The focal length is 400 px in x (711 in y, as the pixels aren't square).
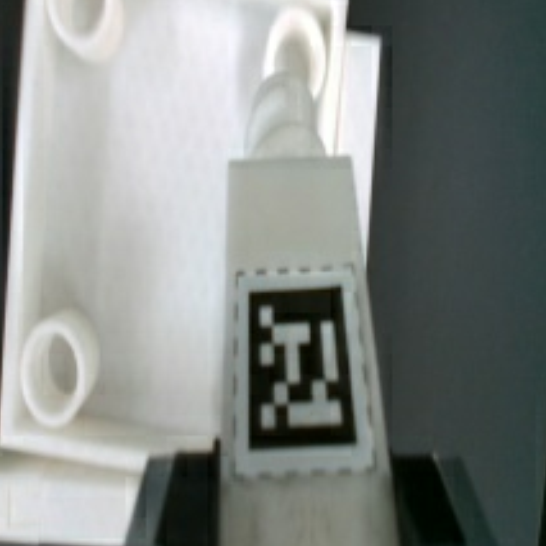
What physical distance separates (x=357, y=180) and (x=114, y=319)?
15.0 cm

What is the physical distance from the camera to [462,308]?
0.879ft

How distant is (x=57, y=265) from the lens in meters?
0.236

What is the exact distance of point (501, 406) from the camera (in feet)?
0.902

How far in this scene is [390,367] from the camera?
265mm

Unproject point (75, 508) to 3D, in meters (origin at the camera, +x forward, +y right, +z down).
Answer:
(0.219, -0.106, 0.071)

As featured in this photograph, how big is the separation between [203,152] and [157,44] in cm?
4.3

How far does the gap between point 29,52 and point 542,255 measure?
32.1 cm

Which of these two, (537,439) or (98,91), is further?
(537,439)

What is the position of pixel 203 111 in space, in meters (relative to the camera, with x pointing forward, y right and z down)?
(0.241, -0.041, -0.054)

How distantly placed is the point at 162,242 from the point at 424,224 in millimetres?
165

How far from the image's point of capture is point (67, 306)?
238 millimetres

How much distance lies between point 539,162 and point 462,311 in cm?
7.5

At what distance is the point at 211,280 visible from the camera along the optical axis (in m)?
0.247

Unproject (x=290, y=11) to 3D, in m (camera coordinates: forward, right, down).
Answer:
(0.220, 0.010, -0.080)

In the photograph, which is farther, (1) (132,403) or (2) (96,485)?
(1) (132,403)

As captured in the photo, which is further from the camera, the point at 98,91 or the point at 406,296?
the point at 406,296

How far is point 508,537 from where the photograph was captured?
0.281 metres

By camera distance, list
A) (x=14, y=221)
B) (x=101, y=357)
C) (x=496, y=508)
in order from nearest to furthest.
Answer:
1. (x=14, y=221)
2. (x=101, y=357)
3. (x=496, y=508)

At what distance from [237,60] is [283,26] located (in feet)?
0.108

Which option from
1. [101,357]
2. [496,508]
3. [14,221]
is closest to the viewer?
[14,221]

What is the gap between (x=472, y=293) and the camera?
268 mm

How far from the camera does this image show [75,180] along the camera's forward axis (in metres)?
0.236
